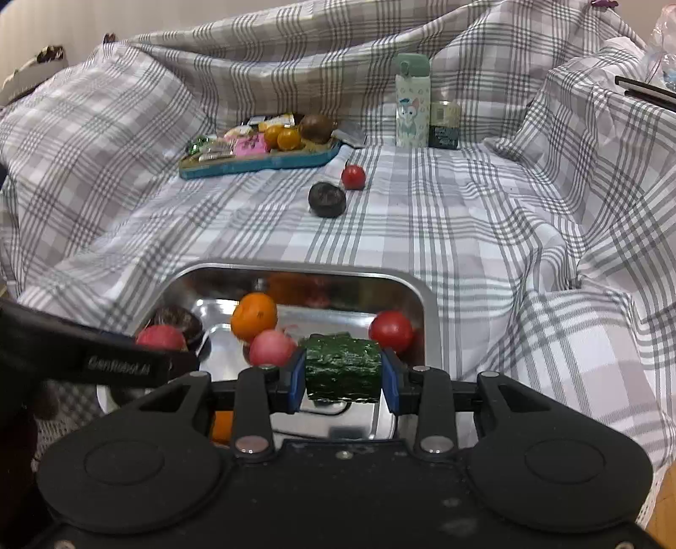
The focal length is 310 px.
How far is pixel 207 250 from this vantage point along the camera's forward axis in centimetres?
33.4

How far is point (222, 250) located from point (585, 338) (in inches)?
13.33

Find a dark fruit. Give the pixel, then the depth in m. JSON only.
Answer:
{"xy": [326, 199], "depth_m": 0.362}

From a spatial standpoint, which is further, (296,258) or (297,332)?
(296,258)

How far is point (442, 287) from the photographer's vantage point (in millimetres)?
274

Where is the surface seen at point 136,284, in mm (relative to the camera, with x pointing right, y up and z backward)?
(-221, -6, -279)

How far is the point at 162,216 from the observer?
40.7cm

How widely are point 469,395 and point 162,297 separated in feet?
0.920

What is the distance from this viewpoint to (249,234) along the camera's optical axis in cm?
35.4

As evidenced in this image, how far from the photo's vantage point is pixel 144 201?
0.472 m

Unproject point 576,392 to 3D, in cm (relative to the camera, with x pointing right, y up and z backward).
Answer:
(11.1, -5.5, -11.6)

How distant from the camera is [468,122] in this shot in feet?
1.747

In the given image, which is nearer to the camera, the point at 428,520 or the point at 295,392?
the point at 428,520

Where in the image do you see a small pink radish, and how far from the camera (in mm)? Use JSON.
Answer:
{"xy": [271, 347], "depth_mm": 219}

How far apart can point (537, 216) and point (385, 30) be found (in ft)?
1.613

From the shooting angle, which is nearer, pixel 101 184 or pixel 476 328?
pixel 476 328

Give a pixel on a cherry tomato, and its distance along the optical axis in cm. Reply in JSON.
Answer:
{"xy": [391, 330], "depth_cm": 23.4}

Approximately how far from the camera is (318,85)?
0.560 metres

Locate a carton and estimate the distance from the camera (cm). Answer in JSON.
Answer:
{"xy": [444, 126], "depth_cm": 51.9}

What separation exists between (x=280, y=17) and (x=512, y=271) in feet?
2.021

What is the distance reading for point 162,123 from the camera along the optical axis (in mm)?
523

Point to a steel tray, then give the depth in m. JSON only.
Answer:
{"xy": [427, 304], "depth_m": 0.242}
